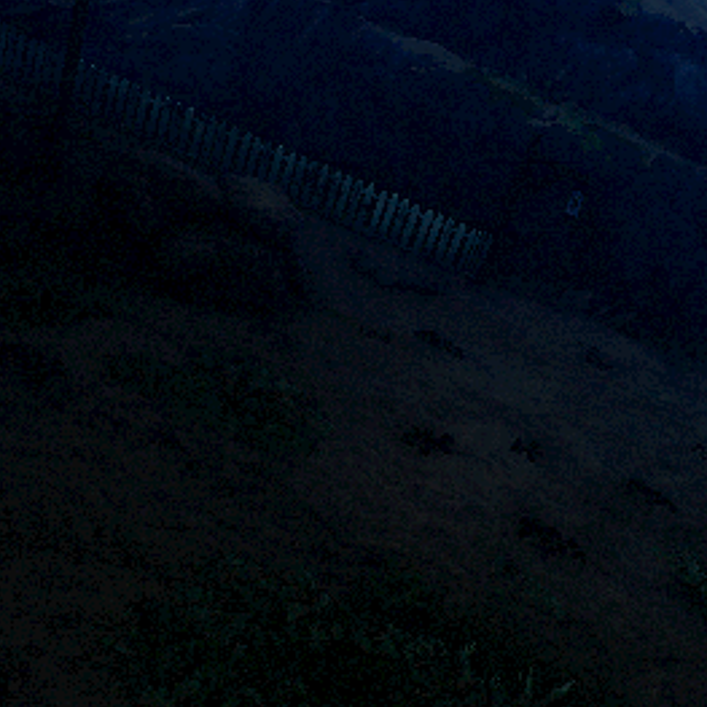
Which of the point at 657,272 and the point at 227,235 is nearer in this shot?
the point at 227,235

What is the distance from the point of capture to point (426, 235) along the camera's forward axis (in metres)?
19.1

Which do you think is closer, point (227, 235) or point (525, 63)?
point (227, 235)

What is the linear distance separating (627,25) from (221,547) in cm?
2158

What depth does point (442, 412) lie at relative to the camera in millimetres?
10905

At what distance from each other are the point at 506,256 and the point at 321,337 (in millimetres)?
8218

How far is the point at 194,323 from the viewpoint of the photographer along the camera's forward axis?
1093cm

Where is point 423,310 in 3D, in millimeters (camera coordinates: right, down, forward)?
(1255, -672, 14992)

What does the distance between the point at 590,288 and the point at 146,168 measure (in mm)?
10500

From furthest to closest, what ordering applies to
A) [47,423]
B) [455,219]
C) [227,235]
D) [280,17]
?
[280,17]
[455,219]
[227,235]
[47,423]

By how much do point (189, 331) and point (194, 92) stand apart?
487 inches

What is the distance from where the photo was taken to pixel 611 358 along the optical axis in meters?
16.1

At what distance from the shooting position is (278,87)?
71.6 ft

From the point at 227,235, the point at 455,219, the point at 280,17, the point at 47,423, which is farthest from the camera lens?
the point at 280,17

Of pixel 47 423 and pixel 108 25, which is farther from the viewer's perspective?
pixel 108 25

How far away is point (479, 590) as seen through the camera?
736 centimetres

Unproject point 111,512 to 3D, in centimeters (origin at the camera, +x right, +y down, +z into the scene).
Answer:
(-184, 126, 676)

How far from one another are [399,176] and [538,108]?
4010 mm

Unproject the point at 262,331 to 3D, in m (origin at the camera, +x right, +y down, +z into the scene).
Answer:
(-1.14, -0.21, 11.45)

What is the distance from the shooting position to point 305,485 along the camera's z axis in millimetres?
8121

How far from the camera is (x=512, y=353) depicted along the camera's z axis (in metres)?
14.5

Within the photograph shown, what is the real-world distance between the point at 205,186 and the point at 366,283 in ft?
13.0

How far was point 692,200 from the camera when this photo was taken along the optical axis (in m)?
20.5
